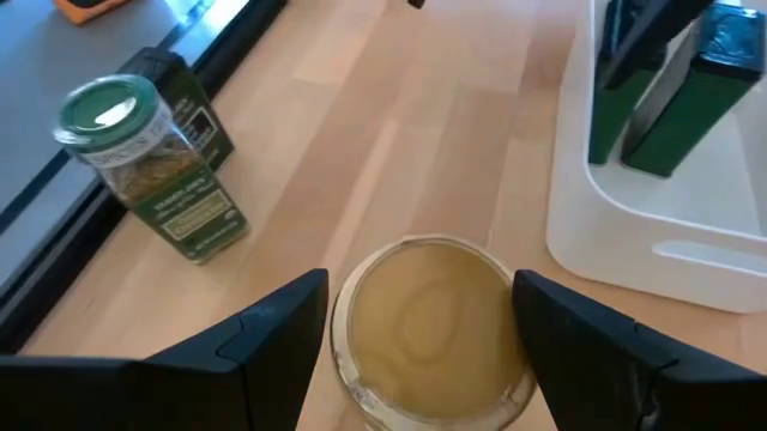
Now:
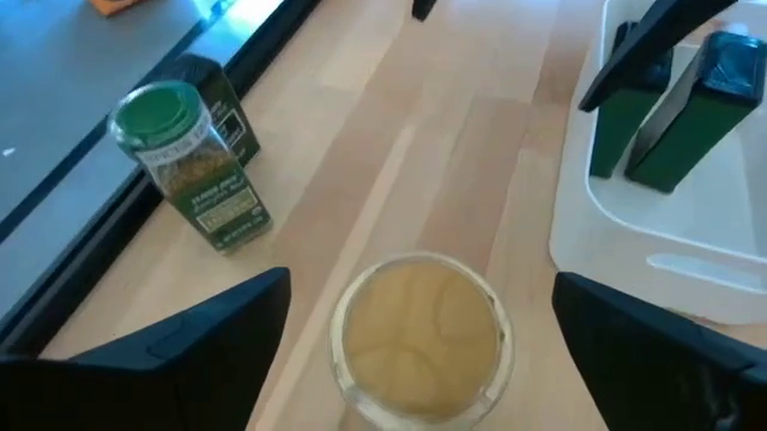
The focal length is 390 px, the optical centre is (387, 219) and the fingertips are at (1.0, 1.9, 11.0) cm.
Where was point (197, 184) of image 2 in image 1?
[159, 188]
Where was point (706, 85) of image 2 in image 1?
[706, 59]
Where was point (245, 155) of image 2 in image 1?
[217, 156]
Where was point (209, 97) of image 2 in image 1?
[171, 93]
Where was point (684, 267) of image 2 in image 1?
[691, 254]
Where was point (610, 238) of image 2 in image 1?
[613, 226]
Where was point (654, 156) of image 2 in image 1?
[652, 138]
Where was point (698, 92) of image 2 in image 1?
[697, 67]
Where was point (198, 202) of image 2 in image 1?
[162, 208]
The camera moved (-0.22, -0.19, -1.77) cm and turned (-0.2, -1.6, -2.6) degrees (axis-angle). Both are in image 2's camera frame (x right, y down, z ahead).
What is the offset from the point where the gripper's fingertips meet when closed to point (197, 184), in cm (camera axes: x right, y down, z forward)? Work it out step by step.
Match in image 1: (159, 188)
Lens distortion: small
Without the rotation = (159, 188) rotated by (0.2, 1.6, 2.6) degrees = (175, 177)
Disparity in x = 175 - 197 = -22 px
Pixels from centre = 175 - 387 = -212 px
Depth = (focal length * move right - pixels from centre * move ahead) / disparity = (390 * (-0.22) - (-212) * (-1.77)) / (-22) = (-85.8 - 375.24) / (-22) = -461.04 / (-22) = 21.0 cm
Right of the camera = (x - centre x) * depth / focal length = (197 - 387) * 21.0 / 390 = -10.2 cm
Down from the camera = (y - centre y) * depth / focal length = (184 - 219) * 21.0 / 390 = -1.9 cm
From the fingertips = (right, down, depth) - fingertips = (-10.2, -1.9, 21.0) - (1.0, 1.9, 11.0) = (-11.2, -3.8, 10.0) cm
Would closing now pinch that exact spot? no
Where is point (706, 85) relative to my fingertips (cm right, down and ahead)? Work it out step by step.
Match in image 1: (706, 59)
Lens distortion: small
Without the rotation = (706, 59) rotated by (0.2, 1.6, 2.6) degrees = (732, 69)
Disparity in x = 732 - 706 = 26 px
Pixels from centre = 732 - 387 = 345 px
Depth = (focal length * move right - pixels from centre * move ahead) / disparity = (390 * (-0.22) - 345 * (-1.77)) / 26 = (-85.8 - (-610.65)) / 26 = 524.85 / 26 = 20.2 cm
Right of the camera: about 16.8 cm
Down from the camera: about -7.1 cm
From the fingertips = (right, down, depth) - fingertips = (16.8, -7.1, 20.2) - (1.0, 1.9, 11.0) = (15.8, -9.0, 9.2) cm
Would closing now pinch that exact spot? no
